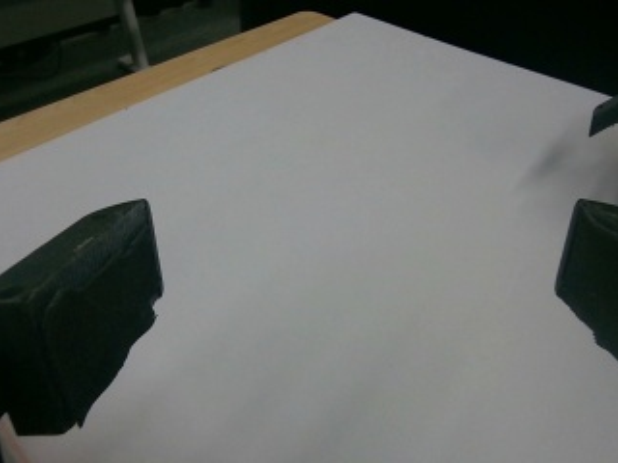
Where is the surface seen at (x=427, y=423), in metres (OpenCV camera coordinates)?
(0.065, 0.106, 0.227)

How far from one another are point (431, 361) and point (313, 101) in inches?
12.51

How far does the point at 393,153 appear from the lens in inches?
15.82

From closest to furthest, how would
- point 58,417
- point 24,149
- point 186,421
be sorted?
point 58,417 → point 186,421 → point 24,149

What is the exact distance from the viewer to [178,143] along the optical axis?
0.403 m

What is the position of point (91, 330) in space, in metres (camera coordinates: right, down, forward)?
(-0.035, 0.016, 0.069)

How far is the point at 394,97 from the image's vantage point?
1.562 ft

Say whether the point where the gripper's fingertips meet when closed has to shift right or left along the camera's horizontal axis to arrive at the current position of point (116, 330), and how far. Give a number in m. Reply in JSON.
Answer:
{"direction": "left", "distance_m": 0.049}

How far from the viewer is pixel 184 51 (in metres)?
1.985

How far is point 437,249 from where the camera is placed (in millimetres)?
316

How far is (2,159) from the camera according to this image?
41.1 cm

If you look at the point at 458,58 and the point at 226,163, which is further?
the point at 458,58

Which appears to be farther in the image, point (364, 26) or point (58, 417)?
point (364, 26)

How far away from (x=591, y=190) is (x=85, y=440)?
42.7cm

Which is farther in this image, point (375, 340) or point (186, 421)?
point (375, 340)

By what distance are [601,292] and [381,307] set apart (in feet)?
0.688

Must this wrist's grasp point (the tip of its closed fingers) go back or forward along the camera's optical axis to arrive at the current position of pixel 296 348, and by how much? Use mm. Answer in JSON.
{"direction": "forward", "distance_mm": 146}

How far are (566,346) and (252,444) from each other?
20.4 cm

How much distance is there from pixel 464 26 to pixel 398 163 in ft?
1.480

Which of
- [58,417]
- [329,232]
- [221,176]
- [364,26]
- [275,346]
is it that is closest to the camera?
[58,417]

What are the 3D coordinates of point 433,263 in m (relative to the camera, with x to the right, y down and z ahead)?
(0.093, 0.024, 0.307)

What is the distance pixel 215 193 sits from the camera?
0.354 m

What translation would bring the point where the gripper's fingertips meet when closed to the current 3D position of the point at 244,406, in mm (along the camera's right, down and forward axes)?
(-50, 94, 120)

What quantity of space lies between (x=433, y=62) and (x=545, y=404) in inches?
17.56

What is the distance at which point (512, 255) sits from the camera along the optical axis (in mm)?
314

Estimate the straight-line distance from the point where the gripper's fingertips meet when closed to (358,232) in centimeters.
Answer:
21.8

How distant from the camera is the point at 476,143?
41.7cm
